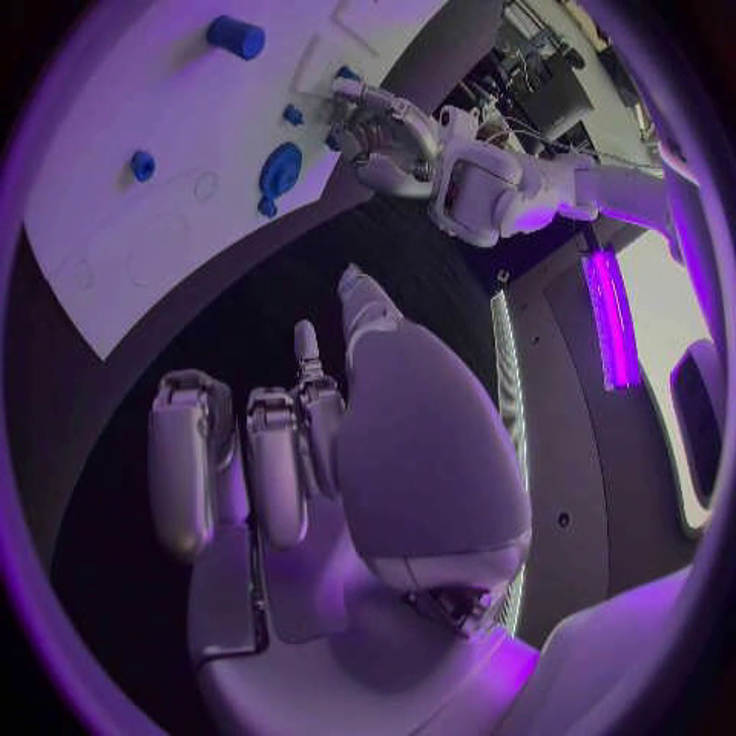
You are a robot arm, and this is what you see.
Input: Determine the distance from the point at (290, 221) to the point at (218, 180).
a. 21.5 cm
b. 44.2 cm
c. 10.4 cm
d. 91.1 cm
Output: a
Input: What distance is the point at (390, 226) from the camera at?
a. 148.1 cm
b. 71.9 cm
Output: a
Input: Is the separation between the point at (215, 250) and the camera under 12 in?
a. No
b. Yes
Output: b
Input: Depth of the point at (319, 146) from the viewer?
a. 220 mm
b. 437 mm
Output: a
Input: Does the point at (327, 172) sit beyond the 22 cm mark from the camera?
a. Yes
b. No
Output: a
